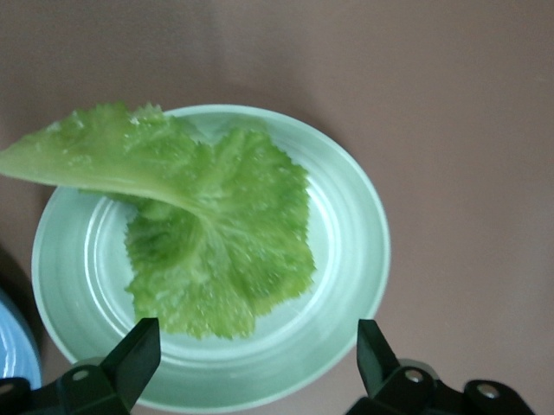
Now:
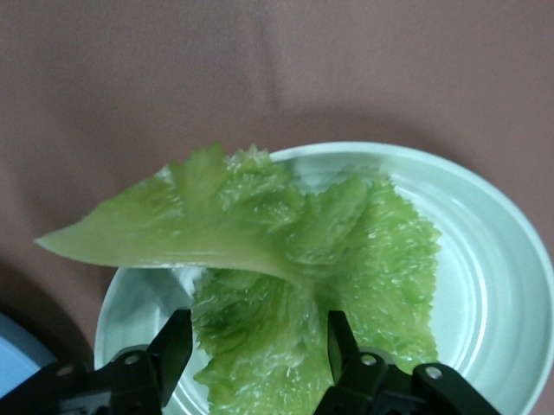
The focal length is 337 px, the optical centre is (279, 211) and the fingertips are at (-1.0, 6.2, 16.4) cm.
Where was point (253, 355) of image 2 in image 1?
[166, 270]
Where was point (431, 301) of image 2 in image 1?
[307, 225]
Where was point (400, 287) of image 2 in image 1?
[284, 217]
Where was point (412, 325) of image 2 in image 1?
[296, 244]
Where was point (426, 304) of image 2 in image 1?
[303, 228]
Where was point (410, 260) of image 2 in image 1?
[289, 196]
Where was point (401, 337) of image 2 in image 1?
[288, 254]
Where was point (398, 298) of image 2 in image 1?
[283, 226]
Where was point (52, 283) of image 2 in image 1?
out of view
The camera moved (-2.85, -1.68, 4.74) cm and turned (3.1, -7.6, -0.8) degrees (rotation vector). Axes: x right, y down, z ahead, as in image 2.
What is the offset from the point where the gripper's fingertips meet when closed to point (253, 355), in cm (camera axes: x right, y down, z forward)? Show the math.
Same point in image 1: (166, 270)
Lens distortion: small
Without the rotation = (166, 270) rotated by (-3.1, 7.6, 0.8) degrees = (212, 285)
Shift in y = 285 - 355 = -70 px
Pixels from centre = 285 - 211 = 74 px
Depth = (focal length × move down - pixels from centre × move ahead) / shift = (337 × (-1.68) - 74 × 4.74) / (-70) = (-566.16 - 350.76) / (-70) = -916.92 / (-70) = 13.1 cm
Right of the camera = (x - centre x) × depth / focal length = (253 - 279) × 13.1 / 337 = -1.0 cm
Down from the camera = (y - centre y) × depth / focal length = (355 - 211) × 13.1 / 337 = 5.6 cm
From the fingertips = (right, down, depth) - fingertips = (-1.0, 5.6, 13.1) - (-1.0, 6.2, 16.4) = (0.0, -0.6, -3.3) cm
Between the fingers? maybe
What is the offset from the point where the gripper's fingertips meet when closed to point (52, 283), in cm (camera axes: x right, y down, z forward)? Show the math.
Same point in image 1: out of view, so can't triangulate
Depth by eye ≈ 15.3 cm
Right of the camera ≈ -10.5 cm
Down from the camera ≈ 3.3 cm
From the fingertips = (right, down, depth) - fingertips = (-10.5, 3.3, 15.3) - (-1.0, 6.2, 16.4) = (-9.5, -2.9, -1.1) cm
Between the fingers? no
